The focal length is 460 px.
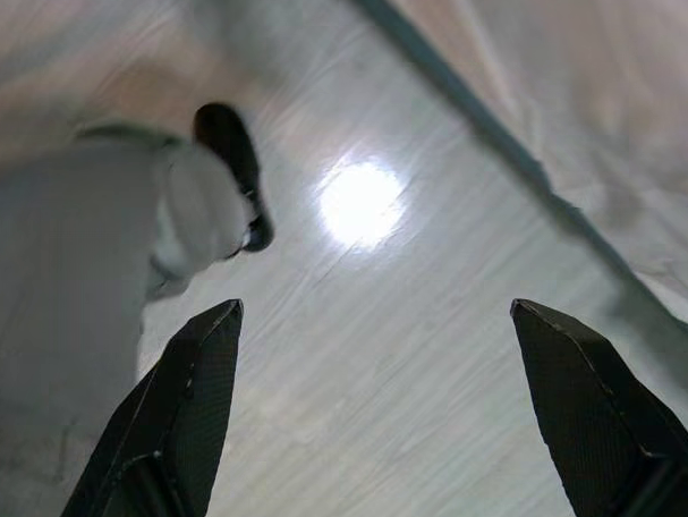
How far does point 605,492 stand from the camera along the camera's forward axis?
75 mm

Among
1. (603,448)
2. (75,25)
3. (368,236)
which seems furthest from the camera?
(368,236)

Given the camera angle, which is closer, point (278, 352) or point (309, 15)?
point (309, 15)

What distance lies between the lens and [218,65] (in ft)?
1.830

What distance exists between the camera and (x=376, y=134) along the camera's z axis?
617 millimetres

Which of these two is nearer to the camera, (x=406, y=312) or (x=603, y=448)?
(x=603, y=448)

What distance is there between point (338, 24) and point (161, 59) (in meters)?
0.219

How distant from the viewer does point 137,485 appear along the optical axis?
0.219 feet

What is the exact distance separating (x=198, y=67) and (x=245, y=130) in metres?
0.092

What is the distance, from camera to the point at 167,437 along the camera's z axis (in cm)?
6.8

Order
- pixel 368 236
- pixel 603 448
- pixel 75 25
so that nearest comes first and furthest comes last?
pixel 603 448 < pixel 75 25 < pixel 368 236

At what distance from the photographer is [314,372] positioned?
2.381ft

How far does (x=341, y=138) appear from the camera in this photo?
0.613 m

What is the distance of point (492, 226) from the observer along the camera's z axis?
673mm

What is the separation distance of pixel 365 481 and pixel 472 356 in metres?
0.288

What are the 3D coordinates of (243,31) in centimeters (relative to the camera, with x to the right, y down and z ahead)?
(-12.1, -27.3, 54.7)

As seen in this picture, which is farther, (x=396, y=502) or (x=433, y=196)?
(x=396, y=502)

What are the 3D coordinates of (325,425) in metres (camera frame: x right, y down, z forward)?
(-0.030, 0.276, 0.758)

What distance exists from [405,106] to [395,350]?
36.9cm

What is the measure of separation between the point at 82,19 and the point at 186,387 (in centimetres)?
61.0

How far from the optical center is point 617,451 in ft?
0.237

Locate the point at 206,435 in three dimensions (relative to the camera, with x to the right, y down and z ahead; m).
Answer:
(-0.025, 0.032, 0.082)

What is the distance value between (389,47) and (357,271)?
30.8cm
